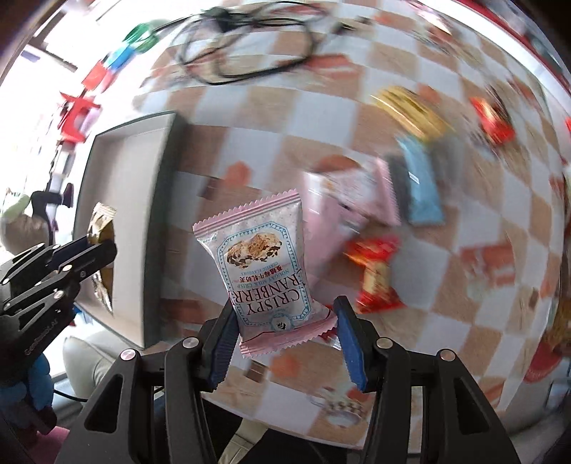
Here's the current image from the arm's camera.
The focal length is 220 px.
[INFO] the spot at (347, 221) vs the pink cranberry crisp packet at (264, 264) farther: The spot at (347, 221).
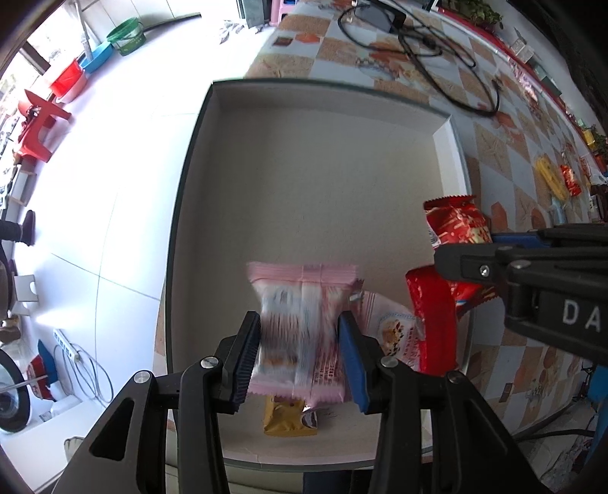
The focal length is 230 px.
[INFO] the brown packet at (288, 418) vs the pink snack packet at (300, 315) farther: The brown packet.
